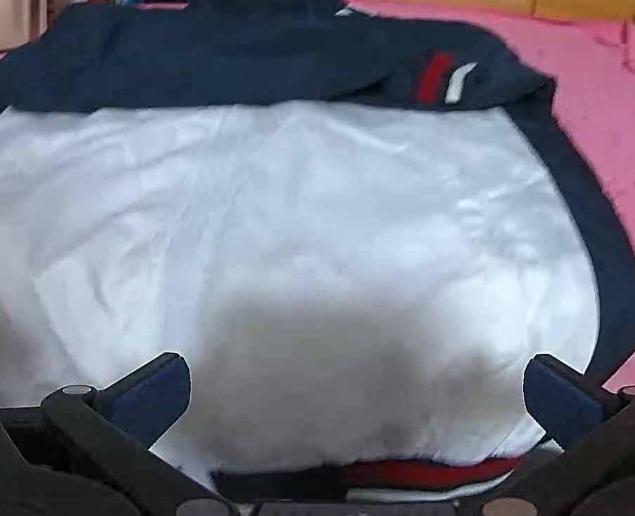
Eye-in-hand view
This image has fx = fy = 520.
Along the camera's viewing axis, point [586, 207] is 260 mm out.
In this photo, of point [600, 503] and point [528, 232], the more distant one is point [528, 232].
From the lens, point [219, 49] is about 418 mm away.
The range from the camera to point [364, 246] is 235 mm.
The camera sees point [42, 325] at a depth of 214 mm.
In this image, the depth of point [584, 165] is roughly 292 mm.
